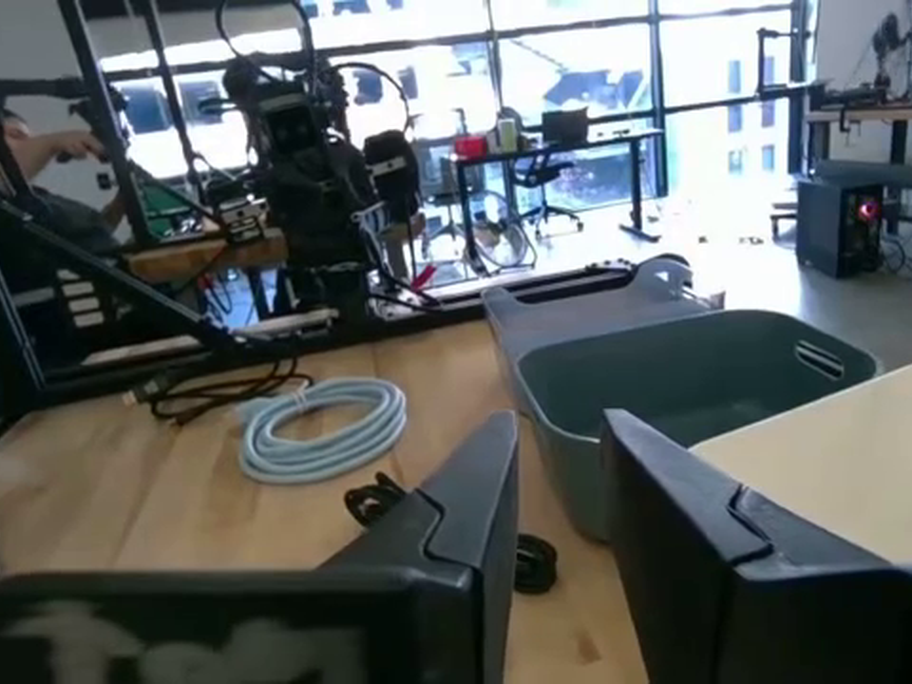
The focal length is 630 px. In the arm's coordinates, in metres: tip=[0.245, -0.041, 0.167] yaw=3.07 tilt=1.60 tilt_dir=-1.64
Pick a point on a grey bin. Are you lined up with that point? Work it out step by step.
Grey bin: pixel (709, 371)
Where the gripper would land if it went straight down: below the image
Offset right in the image ≈ 0.117 m
Offset up in the image ≈ 0.351 m
Image right, in the arm's axes = (cos(yaw), sin(yaw)) = (cos(3.07), sin(3.07)) = (-0.997, 0.072)
Image up, in the arm's axes = (-sin(yaw), cos(yaw)) = (-0.072, -0.997)
Move = offset right · image right + offset up · image up = 0.117 · (-0.997, 0.072) + 0.351 · (-0.072, -0.997) = (-0.142, -0.342) m
Goal = tip + move = (0.245, -0.041) + (-0.142, -0.342) = (0.103, -0.383) m
Length of the move = √((-0.142)² + (-0.342)²) = 0.370 m
Lined up (within 0.02 m)? 0.370 ≥ 0.02, so no
